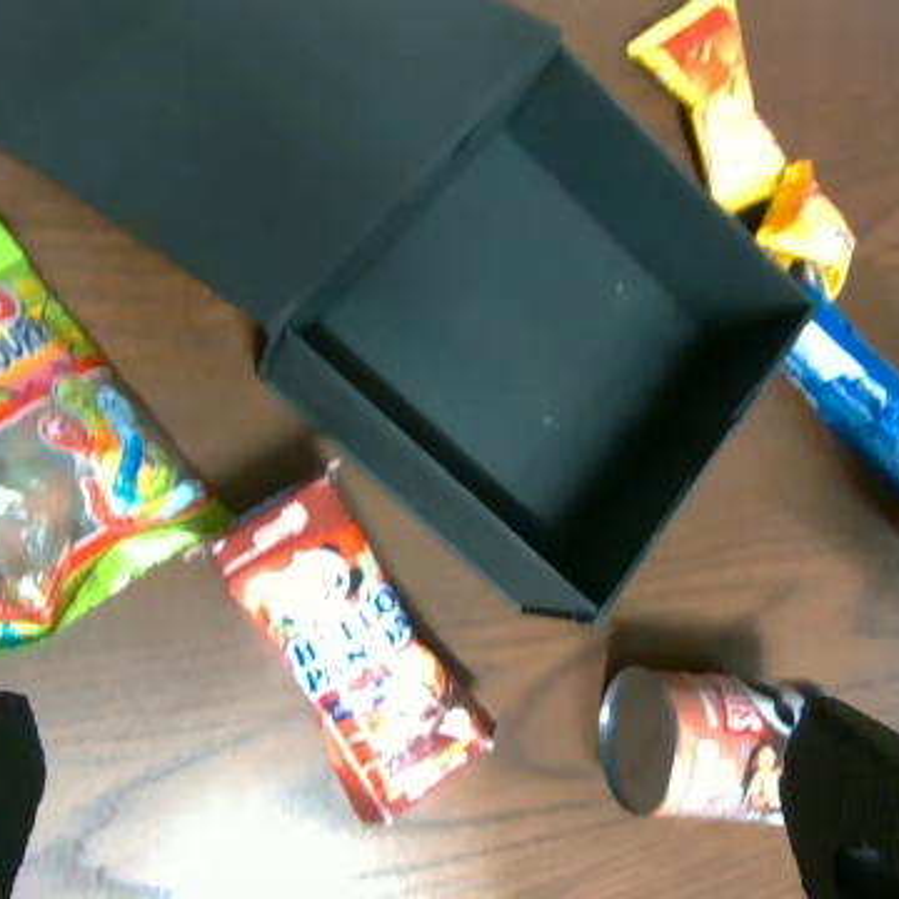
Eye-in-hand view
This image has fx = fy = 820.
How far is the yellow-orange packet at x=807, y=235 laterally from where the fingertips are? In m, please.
0.225 meters to the right
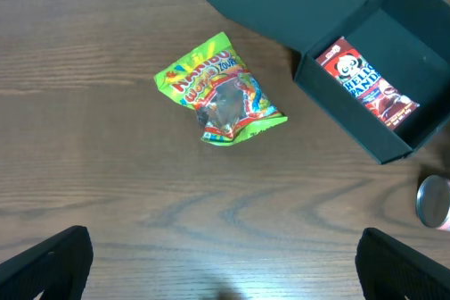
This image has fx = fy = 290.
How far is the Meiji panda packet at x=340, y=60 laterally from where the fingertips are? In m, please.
0.165 meters to the right
